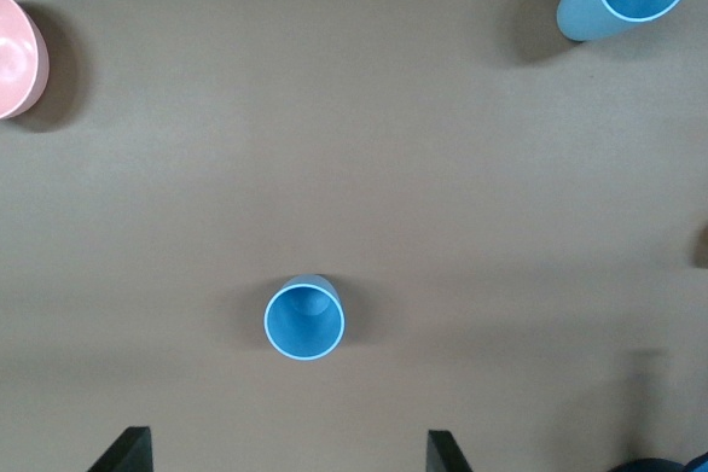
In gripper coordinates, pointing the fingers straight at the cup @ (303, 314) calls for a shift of 1.0 cm left and 3.7 cm down.
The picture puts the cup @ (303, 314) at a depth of 55.7 cm.
